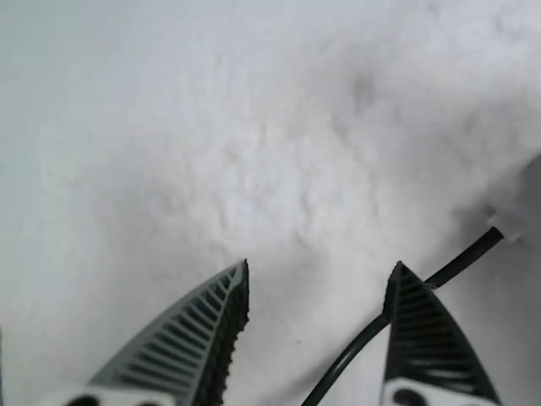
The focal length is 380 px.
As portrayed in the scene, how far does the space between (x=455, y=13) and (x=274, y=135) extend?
0.342 ft

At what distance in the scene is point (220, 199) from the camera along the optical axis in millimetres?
197

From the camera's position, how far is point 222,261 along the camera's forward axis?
18.8 centimetres

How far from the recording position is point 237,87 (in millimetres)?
212

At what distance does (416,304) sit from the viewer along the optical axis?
10.1cm

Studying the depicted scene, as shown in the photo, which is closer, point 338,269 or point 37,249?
point 338,269

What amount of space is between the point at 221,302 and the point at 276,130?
11.4 cm

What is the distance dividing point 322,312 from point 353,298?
15 mm

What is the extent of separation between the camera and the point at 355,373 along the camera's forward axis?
0.516 feet

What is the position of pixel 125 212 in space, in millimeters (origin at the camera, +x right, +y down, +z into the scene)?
(-81, 5, 213)

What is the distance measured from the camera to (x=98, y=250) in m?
0.212

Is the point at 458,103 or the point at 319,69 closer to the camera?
the point at 458,103

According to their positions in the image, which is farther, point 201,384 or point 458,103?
point 458,103

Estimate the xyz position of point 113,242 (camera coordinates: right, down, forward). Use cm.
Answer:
(-8.7, 2.1, 21.0)

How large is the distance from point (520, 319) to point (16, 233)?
0.265m

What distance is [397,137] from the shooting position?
17.7 centimetres

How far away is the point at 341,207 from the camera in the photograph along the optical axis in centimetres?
17.7

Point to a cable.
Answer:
(456, 263)
